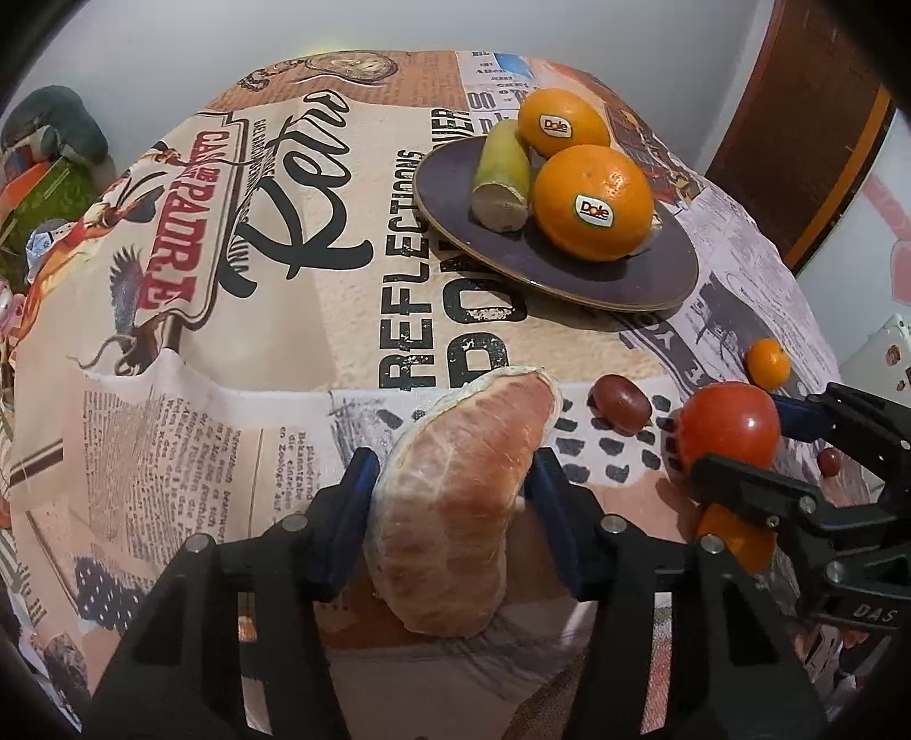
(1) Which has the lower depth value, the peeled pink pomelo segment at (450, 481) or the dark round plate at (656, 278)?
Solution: the peeled pink pomelo segment
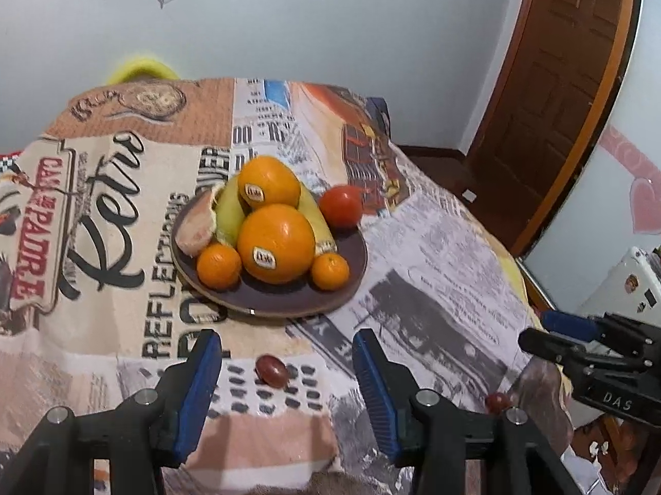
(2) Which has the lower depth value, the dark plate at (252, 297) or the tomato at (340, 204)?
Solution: the dark plate
